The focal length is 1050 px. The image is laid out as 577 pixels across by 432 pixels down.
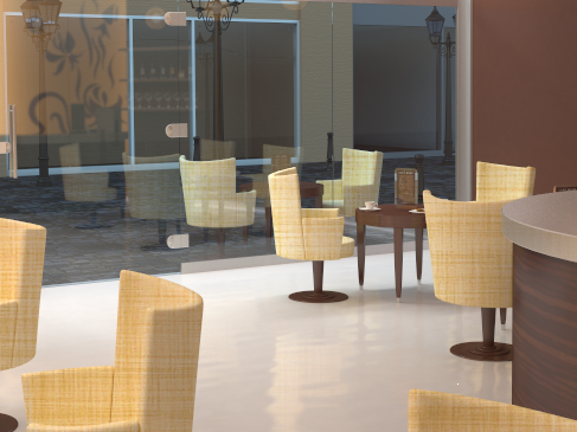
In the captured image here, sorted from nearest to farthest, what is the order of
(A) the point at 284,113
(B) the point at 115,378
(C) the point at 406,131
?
(B) the point at 115,378 → (A) the point at 284,113 → (C) the point at 406,131

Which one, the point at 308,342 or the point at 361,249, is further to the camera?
the point at 361,249

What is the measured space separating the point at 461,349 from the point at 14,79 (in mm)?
4284

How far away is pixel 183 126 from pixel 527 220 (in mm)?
5343

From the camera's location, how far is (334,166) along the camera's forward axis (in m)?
10.3

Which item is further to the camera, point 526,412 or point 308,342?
point 308,342

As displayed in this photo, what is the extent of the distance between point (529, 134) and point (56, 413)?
742cm

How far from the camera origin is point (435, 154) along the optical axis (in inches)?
428

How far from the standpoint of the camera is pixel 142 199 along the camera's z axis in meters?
9.25

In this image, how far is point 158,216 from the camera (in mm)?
9350

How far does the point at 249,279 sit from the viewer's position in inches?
364

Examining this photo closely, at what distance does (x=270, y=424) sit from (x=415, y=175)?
3668mm

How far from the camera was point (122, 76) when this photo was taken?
356 inches

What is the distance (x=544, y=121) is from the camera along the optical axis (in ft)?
33.1

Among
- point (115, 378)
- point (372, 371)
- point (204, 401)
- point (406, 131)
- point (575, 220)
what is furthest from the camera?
point (406, 131)

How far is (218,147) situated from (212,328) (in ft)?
8.61

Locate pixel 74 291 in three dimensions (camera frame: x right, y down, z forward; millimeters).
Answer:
(-1779, 626, 8712)

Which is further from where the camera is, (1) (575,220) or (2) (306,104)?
(2) (306,104)

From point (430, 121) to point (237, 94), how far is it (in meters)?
2.26

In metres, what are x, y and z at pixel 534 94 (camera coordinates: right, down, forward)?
(2.37, -1.18, 10.16)

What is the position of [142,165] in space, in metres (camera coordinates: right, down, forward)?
(-1.29, -0.45, 9.22)

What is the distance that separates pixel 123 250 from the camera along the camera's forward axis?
9210mm

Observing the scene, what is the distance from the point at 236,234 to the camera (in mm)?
9775
